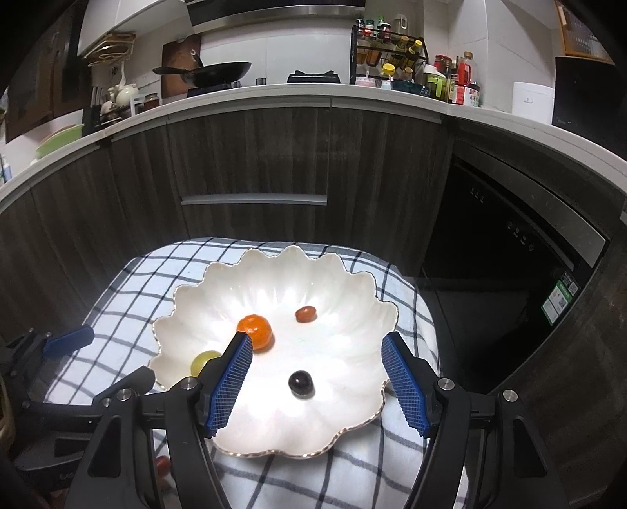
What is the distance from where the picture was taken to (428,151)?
0.673 meters

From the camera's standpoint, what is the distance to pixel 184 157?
728 millimetres

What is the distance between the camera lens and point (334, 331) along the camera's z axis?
0.311m

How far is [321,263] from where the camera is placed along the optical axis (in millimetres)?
346

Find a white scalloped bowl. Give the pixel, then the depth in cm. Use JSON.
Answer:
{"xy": [345, 282], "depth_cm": 32.8}

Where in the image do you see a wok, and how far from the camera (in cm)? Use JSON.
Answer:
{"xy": [219, 74], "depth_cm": 69.8}

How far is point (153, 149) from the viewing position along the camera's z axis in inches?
27.40

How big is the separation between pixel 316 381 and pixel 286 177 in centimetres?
69.5

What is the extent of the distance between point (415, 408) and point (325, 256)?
0.282m

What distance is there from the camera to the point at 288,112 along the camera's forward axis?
634 millimetres

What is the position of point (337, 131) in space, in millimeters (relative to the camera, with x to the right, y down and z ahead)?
(67, -434, 667)

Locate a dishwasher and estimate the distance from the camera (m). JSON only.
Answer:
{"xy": [509, 250], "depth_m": 0.389}

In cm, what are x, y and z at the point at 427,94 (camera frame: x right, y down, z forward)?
(40.1, -63.5, 63.4)

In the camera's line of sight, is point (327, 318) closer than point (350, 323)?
No

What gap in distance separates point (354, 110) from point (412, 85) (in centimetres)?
26.9

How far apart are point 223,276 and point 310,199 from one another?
22.35 inches

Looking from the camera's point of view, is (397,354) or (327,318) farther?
(327,318)

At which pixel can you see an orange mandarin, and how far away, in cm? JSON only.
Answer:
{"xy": [256, 331], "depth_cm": 27.4}

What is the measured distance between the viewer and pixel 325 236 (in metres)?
0.924

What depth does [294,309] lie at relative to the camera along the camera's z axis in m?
0.345

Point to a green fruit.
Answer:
[203, 360]

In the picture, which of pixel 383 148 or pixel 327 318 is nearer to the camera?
pixel 327 318

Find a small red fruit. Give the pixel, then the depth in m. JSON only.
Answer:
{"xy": [306, 313], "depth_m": 0.323}
